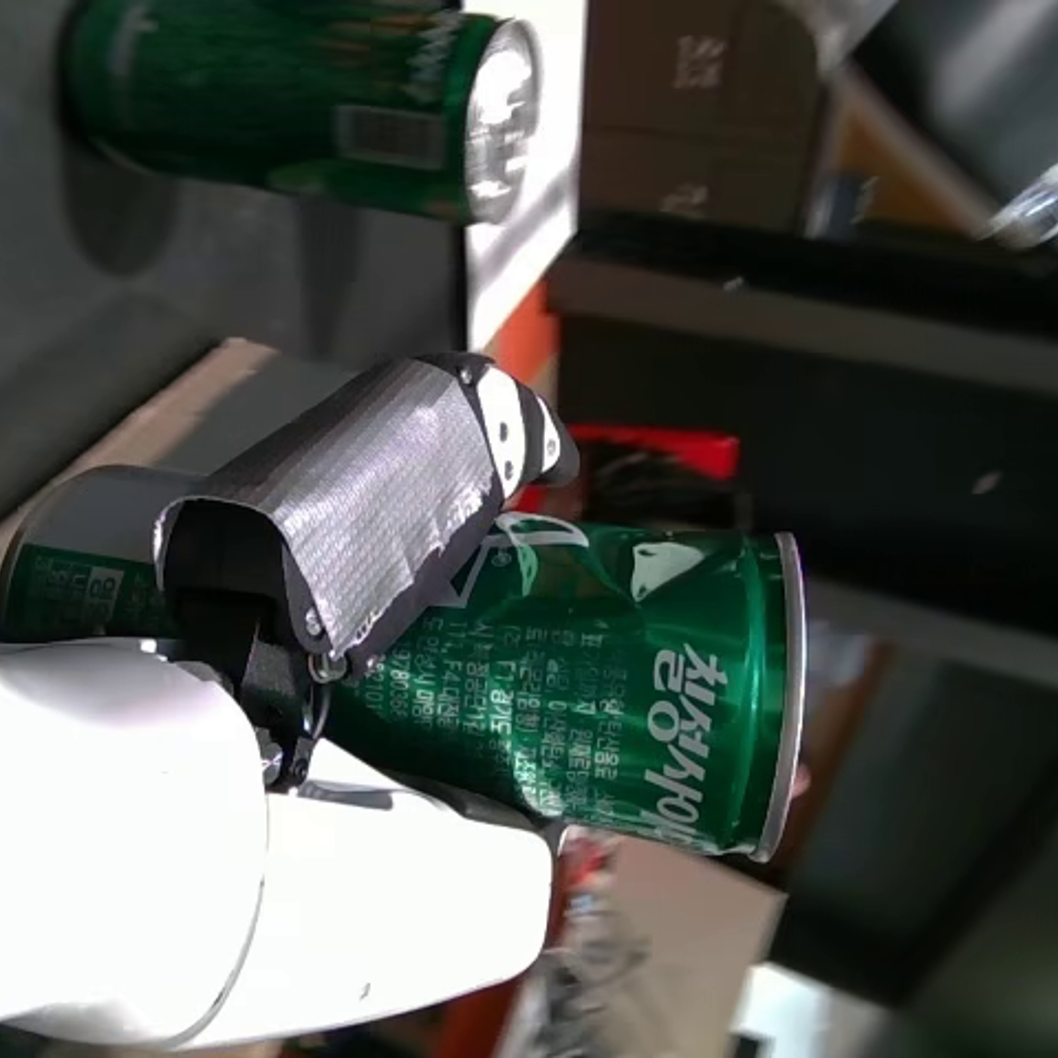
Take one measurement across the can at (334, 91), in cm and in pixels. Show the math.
True size ≈ 13.2 cm
Edge pixels: (67, 46), (534, 126)
Size in pixels = √((534 − 67)² + (126 − 46)²) = 474 px
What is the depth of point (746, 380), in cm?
297.9
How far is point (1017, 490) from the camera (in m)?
2.684
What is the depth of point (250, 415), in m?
0.317
